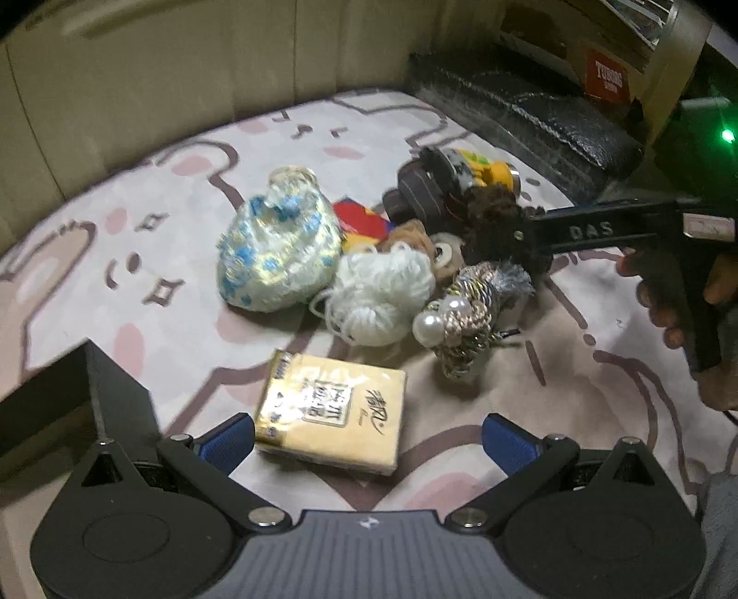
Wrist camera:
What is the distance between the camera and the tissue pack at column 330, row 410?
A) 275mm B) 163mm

B

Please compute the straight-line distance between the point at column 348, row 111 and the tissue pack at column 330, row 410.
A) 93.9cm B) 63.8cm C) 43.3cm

C

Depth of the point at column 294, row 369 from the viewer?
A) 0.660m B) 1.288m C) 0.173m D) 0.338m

C

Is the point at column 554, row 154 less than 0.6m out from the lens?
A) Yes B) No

A

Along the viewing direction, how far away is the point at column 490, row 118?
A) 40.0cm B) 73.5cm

A

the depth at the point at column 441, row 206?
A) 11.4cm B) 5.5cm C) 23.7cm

C

